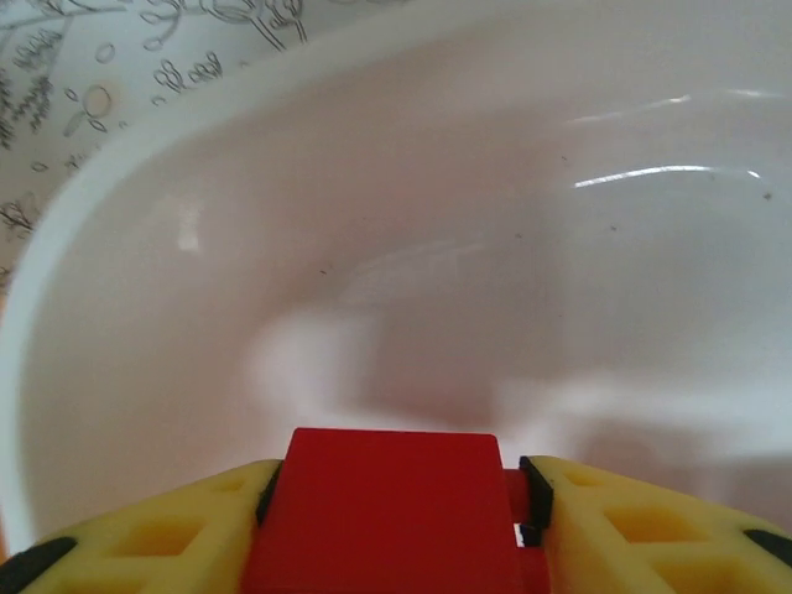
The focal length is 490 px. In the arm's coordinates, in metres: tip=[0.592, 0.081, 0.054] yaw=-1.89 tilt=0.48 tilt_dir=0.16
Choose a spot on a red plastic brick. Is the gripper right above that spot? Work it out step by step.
Red plastic brick: at (394, 526)
Going straight down, the gripper lands at: (405, 480)
Error right in the picture ≈ 0.003 m
Error up in the picture ≈ 0.002 m
Picture right, in the arm's axes = (cos(yaw), sin(yaw)) = (cos(-1.89), sin(-1.89)) = (-0.314, -0.949)
Picture up, in the arm's axes = (-sin(yaw), cos(yaw)) = (0.949, -0.314)
Move = error right × picture right + error up × picture up = 0.003 × (-0.314, -0.949) + 0.002 × (0.949, -0.314) = (0.001, -0.003) m
Target = tip + move = (0.592, 0.081) + (0.001, -0.003) = (0.593, 0.078) m
Length of the move = √(0.001² + (-0.003)²) = 0.003 m
Lined up (within 0.02 m)? 0.003 < 0.02, so yes
